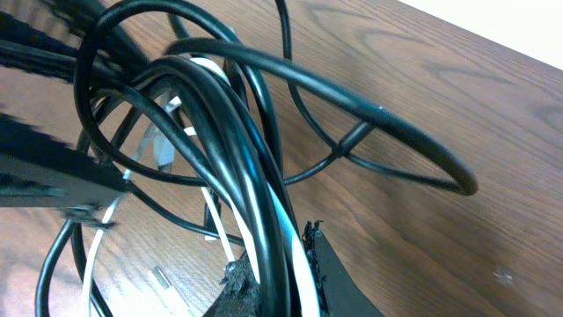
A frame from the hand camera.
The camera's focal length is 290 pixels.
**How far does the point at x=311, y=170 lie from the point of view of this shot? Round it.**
29 cm

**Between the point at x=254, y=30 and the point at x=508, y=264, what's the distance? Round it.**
40 cm

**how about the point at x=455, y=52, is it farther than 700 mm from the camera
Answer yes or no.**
no

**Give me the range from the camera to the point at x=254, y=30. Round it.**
40 cm

